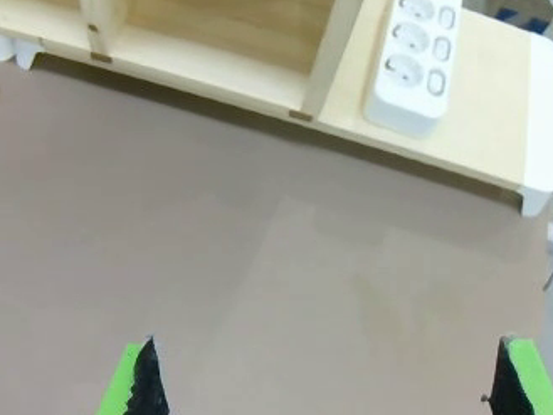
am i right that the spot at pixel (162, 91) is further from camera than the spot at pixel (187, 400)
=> Yes
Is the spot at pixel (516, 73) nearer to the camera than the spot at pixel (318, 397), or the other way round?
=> The spot at pixel (318, 397)
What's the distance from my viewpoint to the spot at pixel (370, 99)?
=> 20.9 inches
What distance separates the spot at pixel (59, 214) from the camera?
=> 21.2 inches
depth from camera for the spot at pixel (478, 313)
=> 21.7 inches
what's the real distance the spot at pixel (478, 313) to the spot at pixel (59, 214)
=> 15.9 inches
